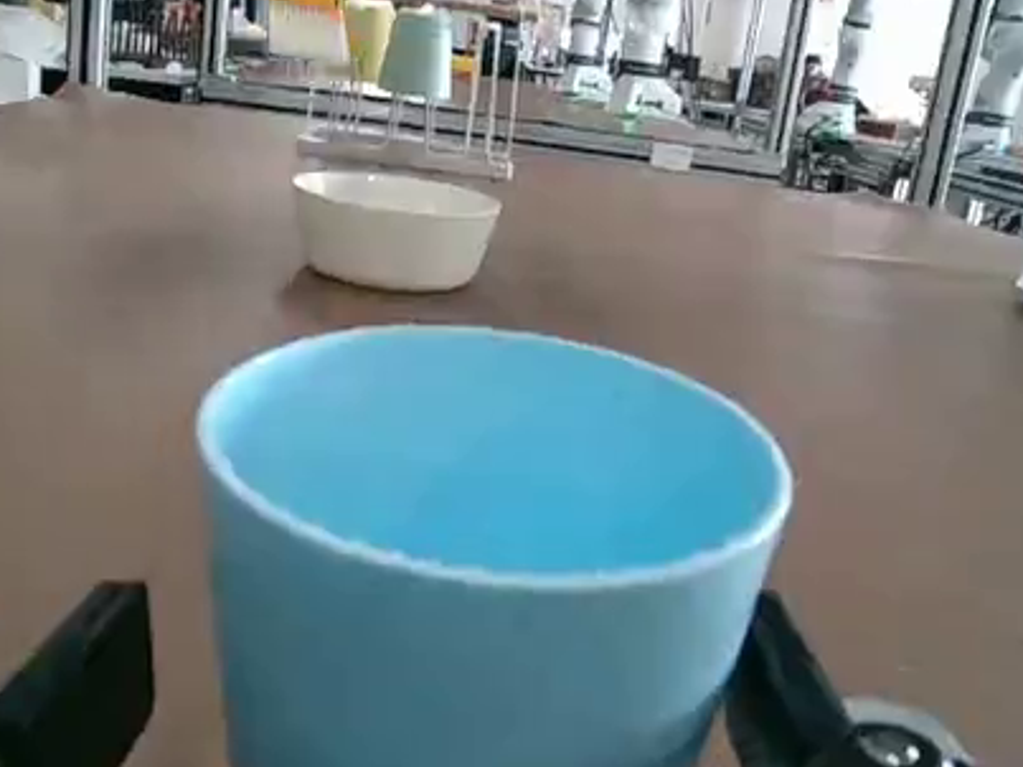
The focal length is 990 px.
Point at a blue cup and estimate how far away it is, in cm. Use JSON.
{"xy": [496, 542], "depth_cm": 16.2}
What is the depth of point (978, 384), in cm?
50.8
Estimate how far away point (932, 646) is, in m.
0.253
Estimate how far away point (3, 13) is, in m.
1.164
